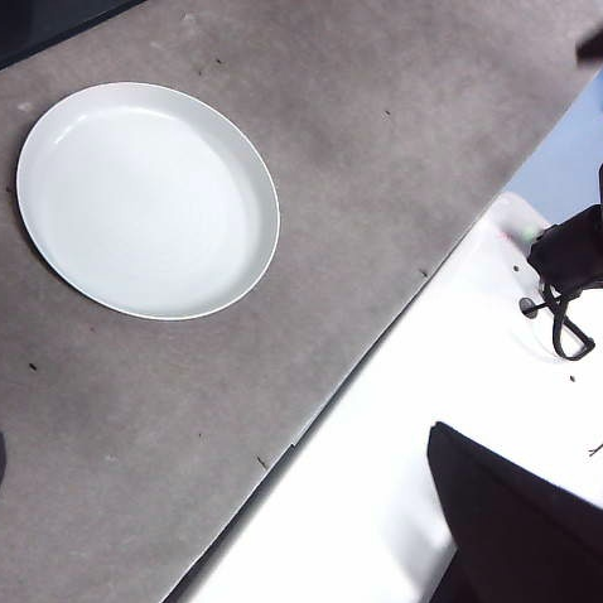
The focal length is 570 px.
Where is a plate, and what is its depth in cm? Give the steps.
Position in the image: (149, 204)
Opposite edges: (26, 140), (269, 261)
Size in pixels = √((269 − 26)² + (261 − 140)²) = 271 px
Physical size ≈ 18.7 cm
Depth = focal length × physical size ÷ size in pixels = 570 × 18.7 ÷ 271 = 39.3 cm
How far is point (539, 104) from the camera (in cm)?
62.3
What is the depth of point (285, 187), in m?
0.47
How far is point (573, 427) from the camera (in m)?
0.48
